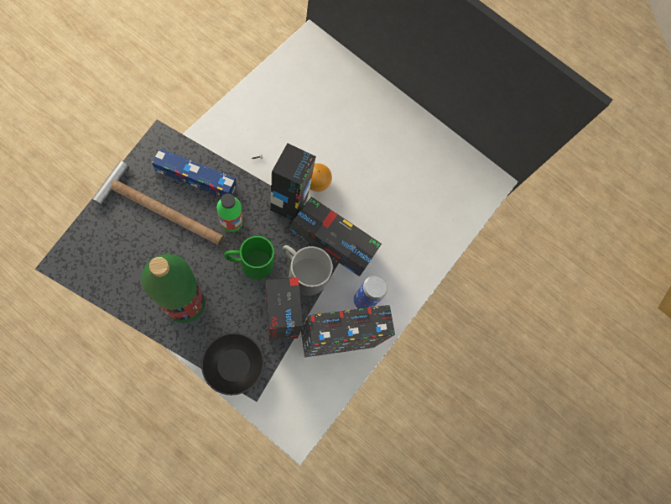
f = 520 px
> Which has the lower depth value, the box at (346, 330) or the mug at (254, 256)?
The box is closer to the camera.
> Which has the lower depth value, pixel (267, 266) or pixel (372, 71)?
Pixel (267, 266) is closer to the camera.
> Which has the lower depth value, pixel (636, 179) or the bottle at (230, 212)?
The bottle at (230, 212) is closer to the camera.
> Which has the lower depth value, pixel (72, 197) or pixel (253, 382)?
Pixel (253, 382) is closer to the camera.
